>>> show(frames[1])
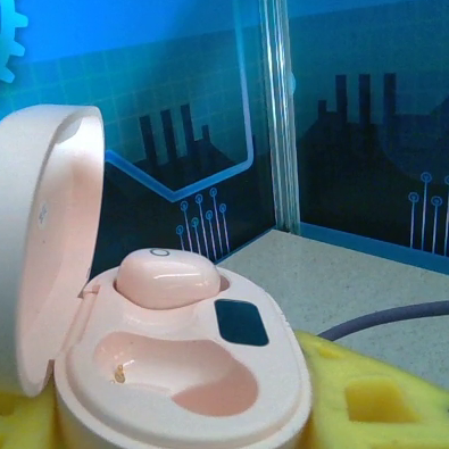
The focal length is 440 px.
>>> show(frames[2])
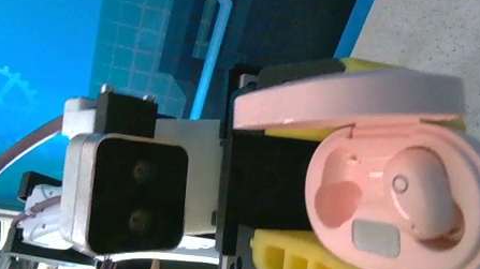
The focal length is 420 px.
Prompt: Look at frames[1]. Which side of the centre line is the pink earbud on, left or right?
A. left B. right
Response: A

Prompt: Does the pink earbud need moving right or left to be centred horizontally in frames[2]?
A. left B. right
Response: A

